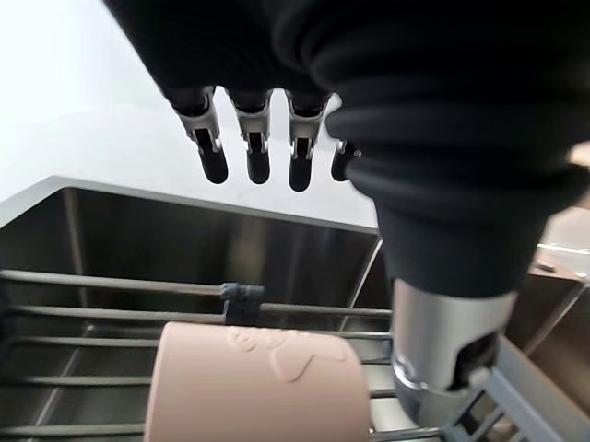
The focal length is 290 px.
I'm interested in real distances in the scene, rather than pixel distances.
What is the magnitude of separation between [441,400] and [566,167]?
6.3cm

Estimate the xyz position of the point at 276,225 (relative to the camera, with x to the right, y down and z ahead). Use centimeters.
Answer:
(-2.7, -1.5, 32.7)

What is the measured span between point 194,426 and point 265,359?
38 millimetres

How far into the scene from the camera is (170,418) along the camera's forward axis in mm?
107

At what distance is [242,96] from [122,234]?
0.794 ft

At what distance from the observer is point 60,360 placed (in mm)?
214

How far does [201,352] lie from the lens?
0.129 m

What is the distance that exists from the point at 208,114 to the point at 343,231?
0.782ft

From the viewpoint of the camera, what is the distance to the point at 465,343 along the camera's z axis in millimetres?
69

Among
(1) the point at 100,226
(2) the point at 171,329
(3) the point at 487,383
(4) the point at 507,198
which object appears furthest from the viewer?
(1) the point at 100,226

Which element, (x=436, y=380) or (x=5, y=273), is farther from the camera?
(x=5, y=273)

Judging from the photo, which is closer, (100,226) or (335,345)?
(335,345)

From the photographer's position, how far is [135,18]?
0.208 feet

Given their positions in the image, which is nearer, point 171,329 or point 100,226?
point 171,329

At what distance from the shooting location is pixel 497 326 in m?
0.070

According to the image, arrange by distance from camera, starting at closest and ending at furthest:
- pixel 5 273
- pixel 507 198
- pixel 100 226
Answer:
pixel 507 198 → pixel 5 273 → pixel 100 226

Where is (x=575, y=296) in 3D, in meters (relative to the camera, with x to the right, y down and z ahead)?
(0.392, 0.084, 0.401)

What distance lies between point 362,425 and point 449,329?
0.091 m

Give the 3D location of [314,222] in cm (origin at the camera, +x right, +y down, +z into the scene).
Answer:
(1.7, -1.8, 33.5)

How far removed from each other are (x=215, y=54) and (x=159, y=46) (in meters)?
0.014

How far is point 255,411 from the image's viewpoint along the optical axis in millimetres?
119

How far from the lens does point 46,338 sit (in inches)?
7.09

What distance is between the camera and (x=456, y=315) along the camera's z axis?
6.6cm
